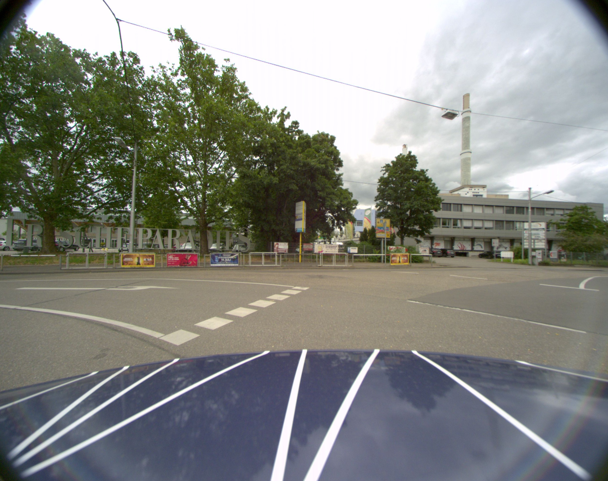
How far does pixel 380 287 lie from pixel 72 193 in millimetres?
23952

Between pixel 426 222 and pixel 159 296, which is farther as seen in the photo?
pixel 426 222

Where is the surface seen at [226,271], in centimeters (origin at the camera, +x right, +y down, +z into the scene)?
(-511, 187, 1381)

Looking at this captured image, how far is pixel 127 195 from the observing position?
23.7 metres

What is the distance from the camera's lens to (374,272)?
13.6 m

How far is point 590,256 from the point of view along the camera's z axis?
1143 inches

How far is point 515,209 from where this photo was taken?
4588 cm

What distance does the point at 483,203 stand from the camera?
44.6 metres

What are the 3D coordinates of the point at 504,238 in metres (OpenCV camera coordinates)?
(45.43, -0.97, 48.56)

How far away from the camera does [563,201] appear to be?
154 feet

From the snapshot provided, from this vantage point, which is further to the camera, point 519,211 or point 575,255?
point 519,211

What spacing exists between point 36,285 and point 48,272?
20.5 ft

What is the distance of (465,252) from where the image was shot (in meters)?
46.9

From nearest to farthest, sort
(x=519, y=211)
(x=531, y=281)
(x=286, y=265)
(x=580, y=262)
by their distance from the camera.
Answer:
(x=531, y=281) < (x=286, y=265) < (x=580, y=262) < (x=519, y=211)

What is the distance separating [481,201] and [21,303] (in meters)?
60.0

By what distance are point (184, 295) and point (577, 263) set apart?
1725 inches

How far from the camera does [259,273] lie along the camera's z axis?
12.8m

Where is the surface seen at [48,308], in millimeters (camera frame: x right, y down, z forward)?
(-6333, 1603, 5264)

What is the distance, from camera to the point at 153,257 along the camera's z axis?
44.6 feet

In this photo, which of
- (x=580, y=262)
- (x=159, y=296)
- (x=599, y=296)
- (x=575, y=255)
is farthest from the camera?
(x=575, y=255)

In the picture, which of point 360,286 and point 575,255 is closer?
point 360,286

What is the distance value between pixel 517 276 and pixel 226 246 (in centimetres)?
2290

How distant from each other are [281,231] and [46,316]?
15.0 meters
